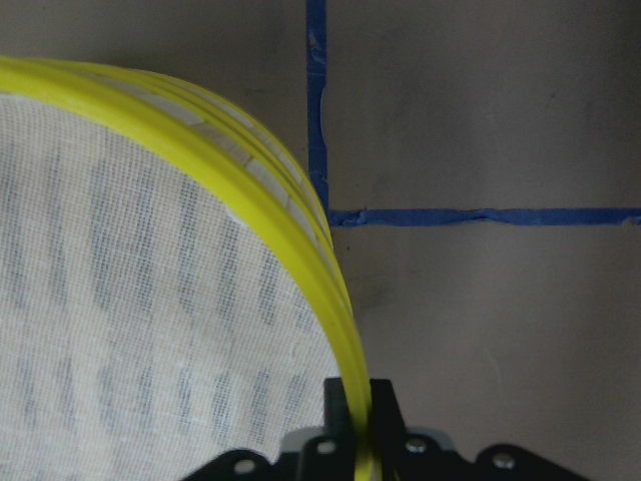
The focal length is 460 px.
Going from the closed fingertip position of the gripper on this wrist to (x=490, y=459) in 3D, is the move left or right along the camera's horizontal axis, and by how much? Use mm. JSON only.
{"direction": "right", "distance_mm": 27}

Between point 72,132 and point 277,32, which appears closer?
point 72,132

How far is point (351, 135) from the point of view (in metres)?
0.249

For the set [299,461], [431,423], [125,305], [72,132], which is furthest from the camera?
[431,423]

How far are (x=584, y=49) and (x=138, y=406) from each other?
0.266m

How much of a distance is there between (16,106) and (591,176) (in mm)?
267

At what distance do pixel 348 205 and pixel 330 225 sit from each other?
0.015 m

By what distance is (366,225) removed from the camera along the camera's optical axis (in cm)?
26.3

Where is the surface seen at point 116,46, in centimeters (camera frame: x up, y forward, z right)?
(9.7, 23.5, -10.7)

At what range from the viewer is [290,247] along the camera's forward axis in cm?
11.8

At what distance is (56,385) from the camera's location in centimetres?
16.9

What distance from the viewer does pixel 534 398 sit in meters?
0.298

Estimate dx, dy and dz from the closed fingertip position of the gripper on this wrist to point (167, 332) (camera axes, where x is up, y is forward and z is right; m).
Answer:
(0.027, 0.003, -0.067)

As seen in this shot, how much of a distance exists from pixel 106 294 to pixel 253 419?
0.070 meters

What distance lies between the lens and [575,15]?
0.763ft

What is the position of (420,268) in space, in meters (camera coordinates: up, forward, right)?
(-0.018, 0.271, 0.055)

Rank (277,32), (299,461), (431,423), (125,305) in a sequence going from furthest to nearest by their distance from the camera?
(431,423), (277,32), (125,305), (299,461)

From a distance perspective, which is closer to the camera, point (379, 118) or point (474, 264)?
point (379, 118)

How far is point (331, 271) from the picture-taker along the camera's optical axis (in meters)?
0.131

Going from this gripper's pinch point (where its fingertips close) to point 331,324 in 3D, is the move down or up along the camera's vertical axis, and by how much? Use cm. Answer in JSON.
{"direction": "up", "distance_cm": 3.7}

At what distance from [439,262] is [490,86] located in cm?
9.9

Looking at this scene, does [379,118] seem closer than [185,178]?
No

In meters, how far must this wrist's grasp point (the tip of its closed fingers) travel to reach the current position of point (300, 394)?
0.022

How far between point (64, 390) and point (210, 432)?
0.183 feet

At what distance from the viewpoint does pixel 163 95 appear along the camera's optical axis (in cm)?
13.2

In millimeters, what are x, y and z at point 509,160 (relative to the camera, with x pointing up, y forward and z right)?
(42, 253, 100)

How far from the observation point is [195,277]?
157 mm
